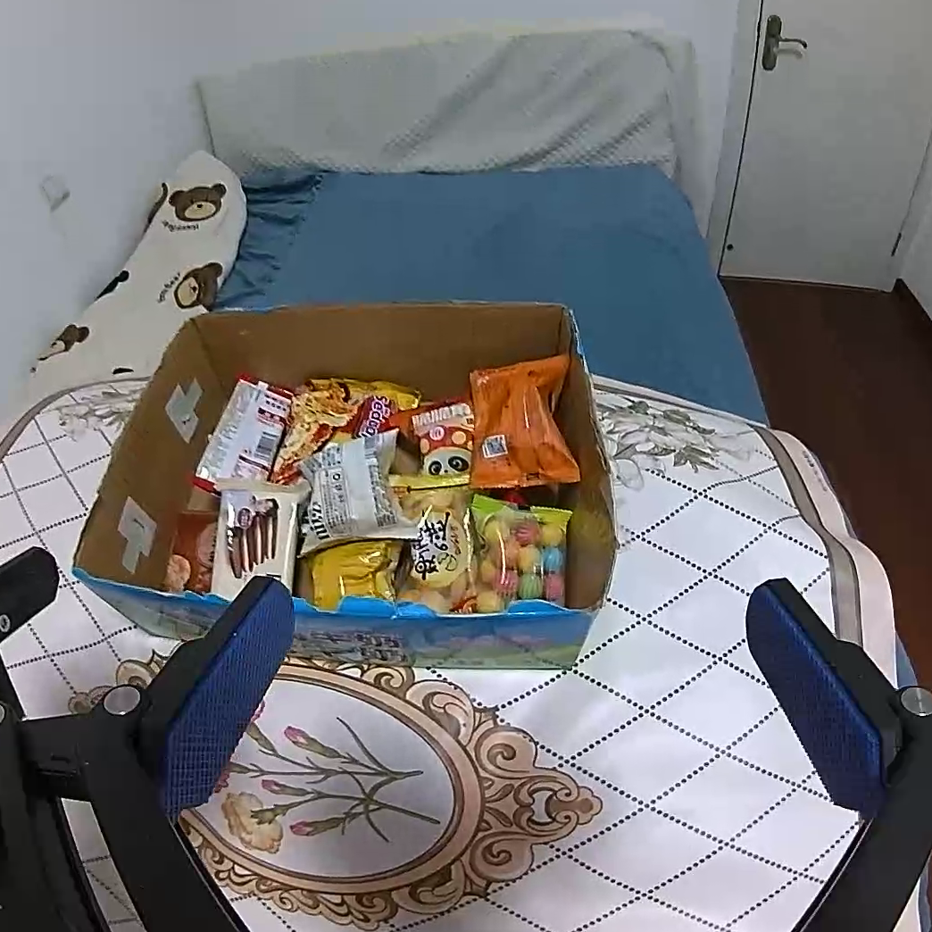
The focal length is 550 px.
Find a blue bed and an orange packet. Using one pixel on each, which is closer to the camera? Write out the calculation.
Blue bed: pixel (505, 247), depth ≈ 128.9 cm
Orange packet: pixel (523, 426), depth ≈ 38.9 cm
Depths: 38.9 < 128.9
Closer: orange packet
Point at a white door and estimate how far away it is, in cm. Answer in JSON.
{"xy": [844, 60], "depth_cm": 130.6}
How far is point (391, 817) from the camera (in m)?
0.28
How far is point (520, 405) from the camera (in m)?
0.40
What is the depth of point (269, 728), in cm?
31.2
